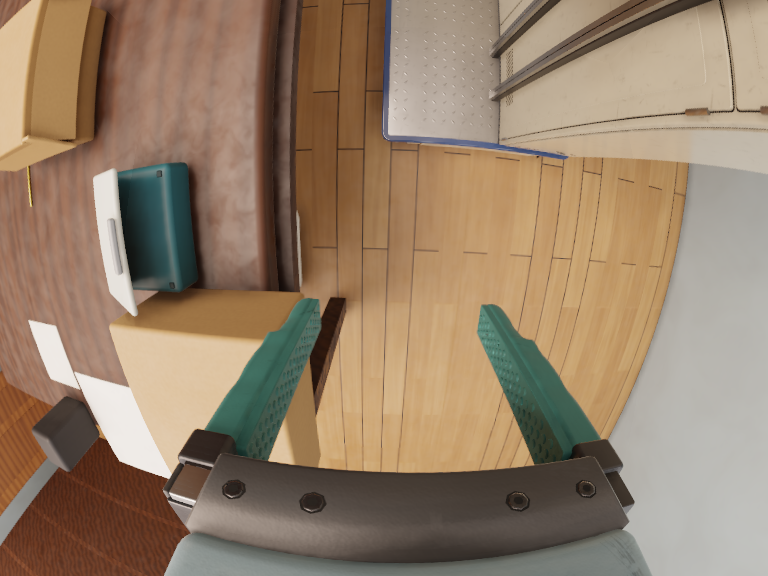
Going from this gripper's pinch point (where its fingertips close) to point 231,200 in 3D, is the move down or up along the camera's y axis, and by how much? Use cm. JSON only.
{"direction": "up", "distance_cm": 12.2}

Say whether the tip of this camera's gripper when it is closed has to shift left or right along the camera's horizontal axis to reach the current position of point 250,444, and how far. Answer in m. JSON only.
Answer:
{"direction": "left", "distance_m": 0.043}

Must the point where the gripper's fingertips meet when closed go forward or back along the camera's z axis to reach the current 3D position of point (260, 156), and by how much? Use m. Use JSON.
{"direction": "forward", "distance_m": 0.187}

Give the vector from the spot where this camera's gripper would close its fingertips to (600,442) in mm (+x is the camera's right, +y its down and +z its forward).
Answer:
(50, 27, -98)

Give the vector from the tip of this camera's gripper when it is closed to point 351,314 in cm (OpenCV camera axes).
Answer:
(-13.2, 8.6, 108.9)

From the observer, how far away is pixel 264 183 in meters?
0.371

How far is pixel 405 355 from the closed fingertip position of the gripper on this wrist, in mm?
1179

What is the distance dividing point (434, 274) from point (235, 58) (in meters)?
0.985

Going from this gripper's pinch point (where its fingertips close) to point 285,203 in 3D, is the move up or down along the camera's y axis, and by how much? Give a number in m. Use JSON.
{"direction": "up", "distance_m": 0.127}

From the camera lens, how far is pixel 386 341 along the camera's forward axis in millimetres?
1294

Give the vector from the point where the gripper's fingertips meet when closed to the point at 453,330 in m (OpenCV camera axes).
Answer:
(0.263, 0.151, 1.105)

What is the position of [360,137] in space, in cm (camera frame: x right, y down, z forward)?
(-7.8, -50.2, 103.0)

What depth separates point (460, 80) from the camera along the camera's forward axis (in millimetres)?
816

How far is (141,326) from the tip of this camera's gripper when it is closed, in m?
0.302

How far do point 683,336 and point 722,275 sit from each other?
1.144ft

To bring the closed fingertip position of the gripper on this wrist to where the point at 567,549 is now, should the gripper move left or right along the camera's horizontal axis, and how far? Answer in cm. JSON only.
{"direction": "right", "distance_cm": 2.2}

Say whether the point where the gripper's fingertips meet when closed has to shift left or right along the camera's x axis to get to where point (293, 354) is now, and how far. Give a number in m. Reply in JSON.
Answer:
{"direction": "left", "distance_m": 0.042}

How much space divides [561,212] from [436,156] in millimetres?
513

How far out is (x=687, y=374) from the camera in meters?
1.003

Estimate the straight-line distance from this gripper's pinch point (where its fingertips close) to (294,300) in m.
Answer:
0.240
